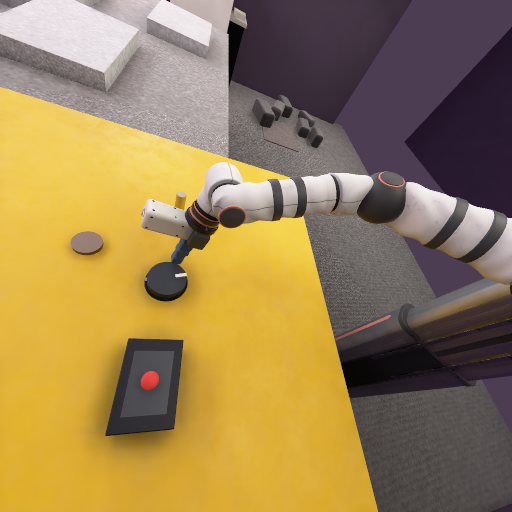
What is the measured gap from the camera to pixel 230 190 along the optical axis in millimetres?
350

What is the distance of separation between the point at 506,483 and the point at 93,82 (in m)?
3.154

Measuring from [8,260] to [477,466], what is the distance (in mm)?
2533

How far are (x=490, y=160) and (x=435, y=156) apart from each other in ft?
3.251

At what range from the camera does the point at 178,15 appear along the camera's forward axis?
155.8cm

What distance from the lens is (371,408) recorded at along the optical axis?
4.628ft

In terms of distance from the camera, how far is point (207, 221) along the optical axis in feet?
1.387

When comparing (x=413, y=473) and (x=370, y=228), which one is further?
(x=370, y=228)

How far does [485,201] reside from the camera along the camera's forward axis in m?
3.768

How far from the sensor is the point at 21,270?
0.420m

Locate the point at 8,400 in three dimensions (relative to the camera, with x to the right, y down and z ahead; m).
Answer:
(-0.355, 0.208, 0.328)

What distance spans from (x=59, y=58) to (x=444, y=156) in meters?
5.868

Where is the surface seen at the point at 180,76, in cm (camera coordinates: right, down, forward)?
(-40.5, -96.2, 122.3)

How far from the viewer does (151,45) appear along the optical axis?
130.0 cm

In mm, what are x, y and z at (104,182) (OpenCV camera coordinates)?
(-395, -192, 595)

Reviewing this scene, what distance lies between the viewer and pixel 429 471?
4.367 ft

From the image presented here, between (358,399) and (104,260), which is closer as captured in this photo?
(104,260)

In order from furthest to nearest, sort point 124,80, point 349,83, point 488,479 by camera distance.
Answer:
point 349,83
point 488,479
point 124,80

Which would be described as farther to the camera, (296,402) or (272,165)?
(272,165)

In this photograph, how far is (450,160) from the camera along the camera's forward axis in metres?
4.369

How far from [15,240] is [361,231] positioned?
2626 mm

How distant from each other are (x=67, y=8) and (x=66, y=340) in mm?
1492

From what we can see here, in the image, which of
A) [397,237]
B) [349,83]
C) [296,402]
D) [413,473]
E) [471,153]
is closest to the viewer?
[296,402]
